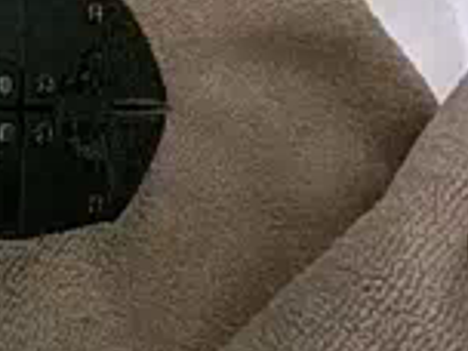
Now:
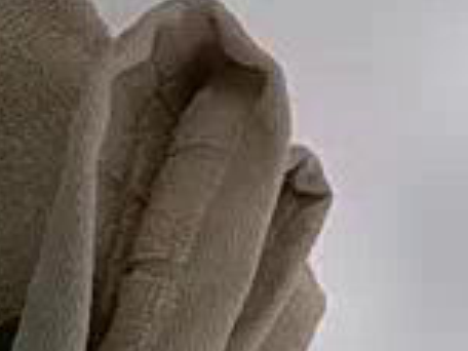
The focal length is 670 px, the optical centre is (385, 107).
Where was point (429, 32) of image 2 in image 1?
out of view
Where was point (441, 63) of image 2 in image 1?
out of view
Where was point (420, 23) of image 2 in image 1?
out of view
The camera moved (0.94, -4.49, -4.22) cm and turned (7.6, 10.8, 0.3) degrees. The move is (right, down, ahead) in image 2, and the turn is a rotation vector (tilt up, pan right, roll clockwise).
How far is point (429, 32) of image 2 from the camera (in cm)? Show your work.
Match in image 1: out of view, so can't triangulate
Depth ≈ 46.9 cm
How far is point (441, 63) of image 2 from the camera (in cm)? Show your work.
Match in image 1: out of view, so can't triangulate
Depth ≈ 48.5 cm
